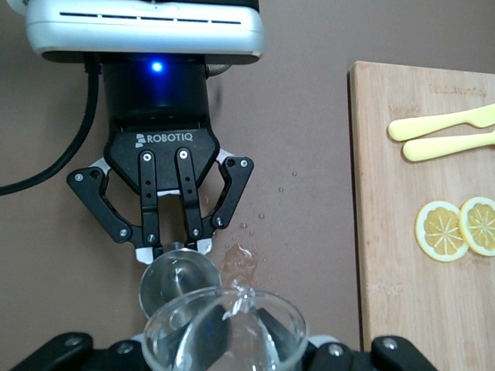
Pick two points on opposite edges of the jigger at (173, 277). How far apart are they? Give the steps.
Actual size ≈ 4.4 cm
Edge pixels: (139, 293), (210, 261)
Size in the image = √((210 − 139)² + (293 − 261)²) = 78 px
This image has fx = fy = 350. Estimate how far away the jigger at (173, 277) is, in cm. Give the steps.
Distance from the camera = focal length × actual size / size in the image = 350 × 4.4 / 78 = 19.7 cm
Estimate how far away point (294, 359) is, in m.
0.102
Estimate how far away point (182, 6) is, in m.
0.176
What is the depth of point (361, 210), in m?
0.338
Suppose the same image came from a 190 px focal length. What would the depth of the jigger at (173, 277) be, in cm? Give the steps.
Distance from the camera = focal length × actual size / size in the image = 190 × 4.4 / 78 = 10.7 cm
